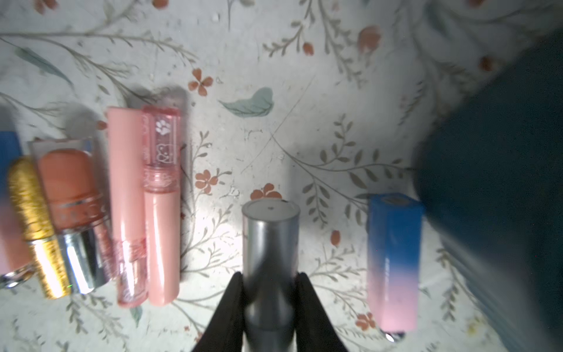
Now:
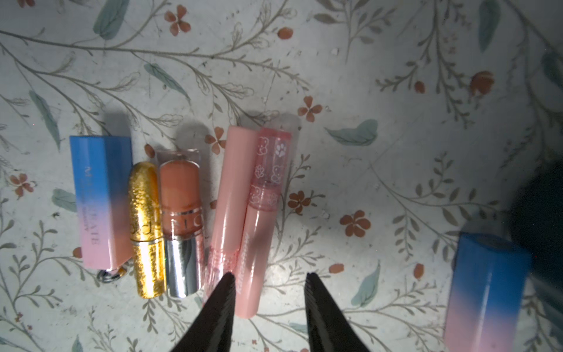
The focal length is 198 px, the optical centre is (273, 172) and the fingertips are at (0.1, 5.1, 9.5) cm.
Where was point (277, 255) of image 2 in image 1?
[193, 238]
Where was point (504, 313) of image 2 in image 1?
[406, 268]
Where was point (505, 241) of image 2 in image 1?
[407, 198]
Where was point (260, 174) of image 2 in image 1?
[145, 156]
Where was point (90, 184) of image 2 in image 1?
out of view
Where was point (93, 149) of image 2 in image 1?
out of view
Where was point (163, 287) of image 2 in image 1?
[71, 285]
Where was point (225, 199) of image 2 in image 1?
[117, 186]
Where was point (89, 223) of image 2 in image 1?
out of view
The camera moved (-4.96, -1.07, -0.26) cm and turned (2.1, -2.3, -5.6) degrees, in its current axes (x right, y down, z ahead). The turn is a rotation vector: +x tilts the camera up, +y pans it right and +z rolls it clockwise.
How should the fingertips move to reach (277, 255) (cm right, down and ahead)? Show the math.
Match in image 1: (193, 238)
Lens distortion: small
With the camera's turn undone = (193, 238) rotated by (-2.1, 2.3, 5.6) degrees = (195, 237)
Disparity in x = 195 - 277 = -82 px
Pixels from centre = 195 - 273 = -78 px
Depth = (focal length · move right - pixels from centre · move ahead) / disparity = (198 · (-4.96) - (-78) · (-0.26)) / (-82) = (-982.08 - 20.28) / (-82) = -1002.36 / (-82) = 12.2 cm
Right of the camera ≈ 0.2 cm
Down from the camera ≈ 4.7 cm
From the fingertips = (right, down, depth) - fingertips = (0.2, 4.7, 12.2) - (0.1, 5.1, 9.5) = (0.1, -0.4, 2.7) cm
Between the fingers? no
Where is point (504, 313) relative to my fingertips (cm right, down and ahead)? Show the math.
Match in image 1: (406, 268)
Lens distortion: small
With the camera's turn undone = (406, 268) rotated by (-2.1, 2.3, 5.6) degrees = (410, 294)
Disparity in x = 410 - 504 = -94 px
Pixels from centre = 410 - 273 = 137 px
Depth = (focal length · move right - pixels from centre · move ahead) / disparity = (198 · (-4.96) - 137 · (-0.26)) / (-94) = (-982.08 - (-35.62)) / (-94) = -946.46 / (-94) = 10.1 cm
Right of the camera ≈ 11.8 cm
Down from the camera ≈ 6.7 cm
From the fingertips = (right, down, depth) - fingertips = (11.8, 6.7, 10.1) - (0.1, 5.1, 9.5) = (11.7, 1.6, 0.6) cm
Between the fingers? no
